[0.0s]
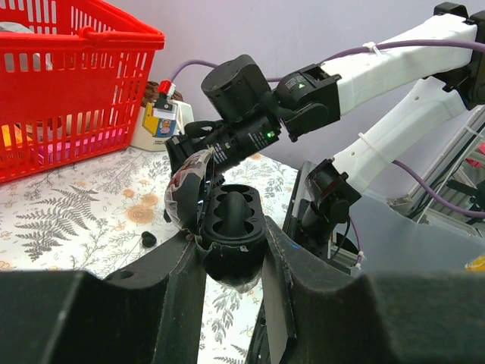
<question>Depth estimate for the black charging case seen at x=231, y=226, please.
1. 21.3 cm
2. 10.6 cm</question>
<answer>2</answer>
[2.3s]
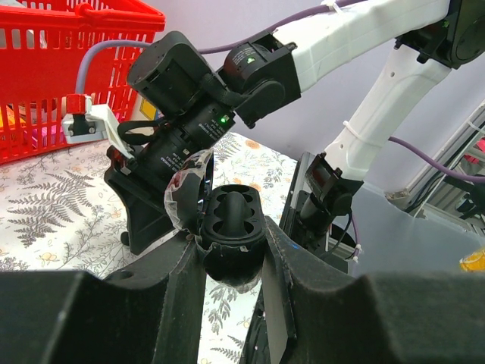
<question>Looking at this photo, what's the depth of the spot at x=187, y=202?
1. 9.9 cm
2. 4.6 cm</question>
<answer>1</answer>
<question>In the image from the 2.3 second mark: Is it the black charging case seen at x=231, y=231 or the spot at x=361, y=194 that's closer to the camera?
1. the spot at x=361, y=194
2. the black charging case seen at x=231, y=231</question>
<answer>2</answer>
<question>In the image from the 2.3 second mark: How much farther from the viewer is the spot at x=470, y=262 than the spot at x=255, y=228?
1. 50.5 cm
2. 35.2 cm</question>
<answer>1</answer>
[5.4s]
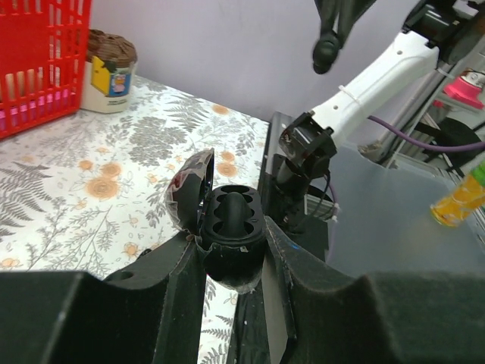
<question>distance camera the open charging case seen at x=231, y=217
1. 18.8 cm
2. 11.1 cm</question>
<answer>2</answer>
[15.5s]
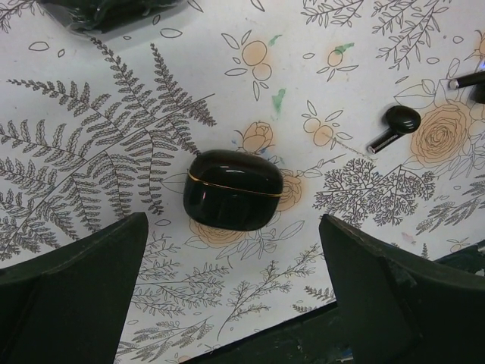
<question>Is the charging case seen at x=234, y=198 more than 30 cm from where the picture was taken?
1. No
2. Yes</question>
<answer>1</answer>
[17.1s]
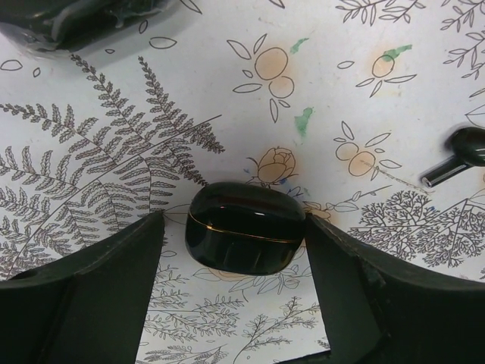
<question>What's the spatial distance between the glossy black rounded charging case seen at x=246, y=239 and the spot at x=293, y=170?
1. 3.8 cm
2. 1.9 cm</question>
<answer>1</answer>
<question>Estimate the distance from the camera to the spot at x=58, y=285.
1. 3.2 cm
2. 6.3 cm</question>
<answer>2</answer>
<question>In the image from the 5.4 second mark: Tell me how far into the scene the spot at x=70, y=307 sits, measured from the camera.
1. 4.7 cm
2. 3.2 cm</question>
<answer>2</answer>
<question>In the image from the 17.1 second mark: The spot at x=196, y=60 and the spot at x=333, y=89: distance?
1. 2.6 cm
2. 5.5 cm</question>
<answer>2</answer>
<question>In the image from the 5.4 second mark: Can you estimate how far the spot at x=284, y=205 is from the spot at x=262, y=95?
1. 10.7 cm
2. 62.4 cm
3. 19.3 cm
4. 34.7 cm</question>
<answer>4</answer>
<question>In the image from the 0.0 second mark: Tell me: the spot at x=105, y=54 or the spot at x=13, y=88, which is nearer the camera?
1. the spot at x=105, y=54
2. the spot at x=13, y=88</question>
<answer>2</answer>
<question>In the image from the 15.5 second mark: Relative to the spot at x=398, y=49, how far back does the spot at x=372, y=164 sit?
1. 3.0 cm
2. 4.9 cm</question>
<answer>1</answer>
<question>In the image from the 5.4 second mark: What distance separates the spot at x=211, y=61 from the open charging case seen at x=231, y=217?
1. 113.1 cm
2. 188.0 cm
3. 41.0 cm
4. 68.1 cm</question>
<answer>4</answer>
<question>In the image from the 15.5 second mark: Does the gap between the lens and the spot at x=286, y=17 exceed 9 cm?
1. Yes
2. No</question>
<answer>1</answer>
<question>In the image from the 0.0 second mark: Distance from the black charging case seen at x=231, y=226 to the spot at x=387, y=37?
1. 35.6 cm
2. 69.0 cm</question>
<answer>2</answer>
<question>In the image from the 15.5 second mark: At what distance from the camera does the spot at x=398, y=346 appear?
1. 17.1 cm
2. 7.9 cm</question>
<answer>2</answer>
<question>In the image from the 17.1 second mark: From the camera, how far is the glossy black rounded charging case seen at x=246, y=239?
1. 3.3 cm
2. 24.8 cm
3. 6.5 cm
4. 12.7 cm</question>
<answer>4</answer>
